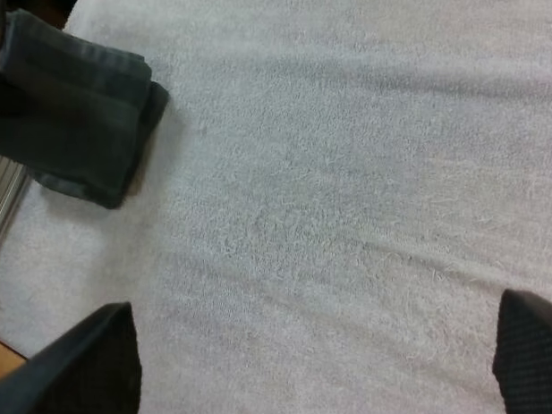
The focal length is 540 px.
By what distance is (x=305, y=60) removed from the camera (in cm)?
54.1

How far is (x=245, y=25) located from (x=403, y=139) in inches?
9.25

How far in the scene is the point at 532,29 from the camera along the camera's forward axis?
44.4 centimetres

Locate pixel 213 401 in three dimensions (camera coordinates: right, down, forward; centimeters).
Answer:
(-5.4, 16.9, 47.2)

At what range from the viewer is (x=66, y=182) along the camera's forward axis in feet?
2.010

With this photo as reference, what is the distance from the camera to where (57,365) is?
0.263 ft

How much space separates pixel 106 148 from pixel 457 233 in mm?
362

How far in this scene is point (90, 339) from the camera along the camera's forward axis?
88 mm

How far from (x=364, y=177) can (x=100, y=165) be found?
28.1 cm

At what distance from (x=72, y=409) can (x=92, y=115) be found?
523 mm

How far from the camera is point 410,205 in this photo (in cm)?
44.5

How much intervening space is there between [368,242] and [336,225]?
0.109 feet

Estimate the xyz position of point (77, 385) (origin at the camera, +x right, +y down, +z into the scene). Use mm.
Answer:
(-29, 27, 82)

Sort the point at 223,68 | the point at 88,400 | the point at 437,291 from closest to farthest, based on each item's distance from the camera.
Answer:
the point at 88,400, the point at 437,291, the point at 223,68

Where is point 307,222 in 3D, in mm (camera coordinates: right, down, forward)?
(28, 14, 485)

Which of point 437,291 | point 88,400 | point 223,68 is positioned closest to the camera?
point 88,400

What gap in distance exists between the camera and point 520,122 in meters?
0.426

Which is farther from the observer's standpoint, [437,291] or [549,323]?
[437,291]

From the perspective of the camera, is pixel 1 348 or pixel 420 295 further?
pixel 1 348

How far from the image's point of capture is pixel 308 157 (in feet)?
1.657

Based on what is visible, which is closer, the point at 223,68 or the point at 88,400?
the point at 88,400

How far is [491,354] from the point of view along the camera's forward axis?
1.256 ft

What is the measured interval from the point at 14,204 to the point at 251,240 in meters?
0.349
